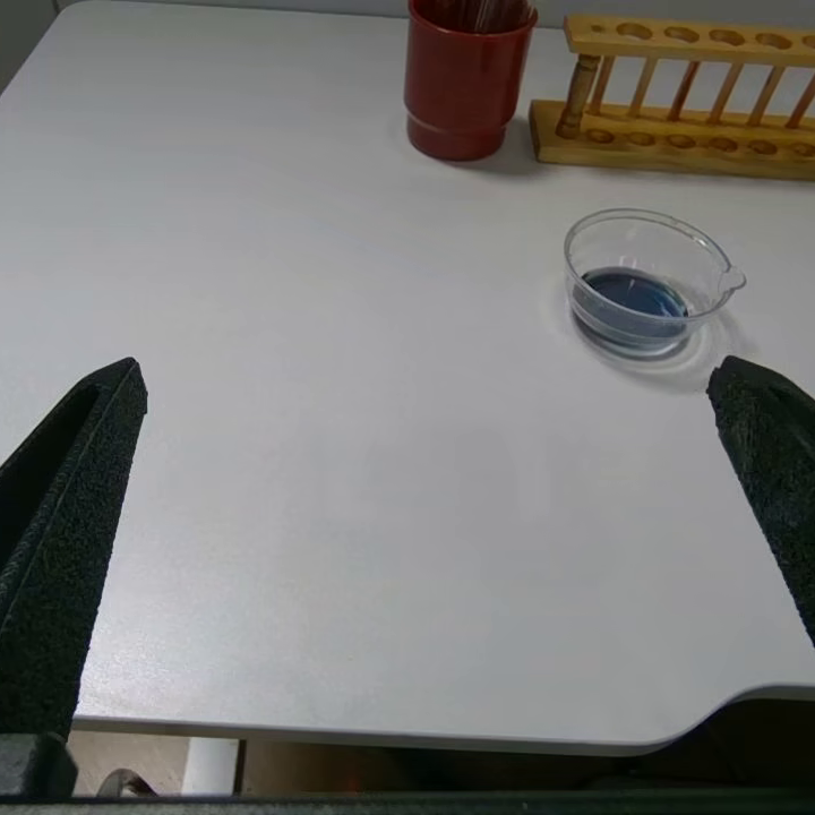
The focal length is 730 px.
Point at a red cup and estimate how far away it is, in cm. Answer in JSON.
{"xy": [465, 66], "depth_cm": 45.3}
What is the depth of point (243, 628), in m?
0.287
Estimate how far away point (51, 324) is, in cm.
38.6
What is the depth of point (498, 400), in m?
0.366
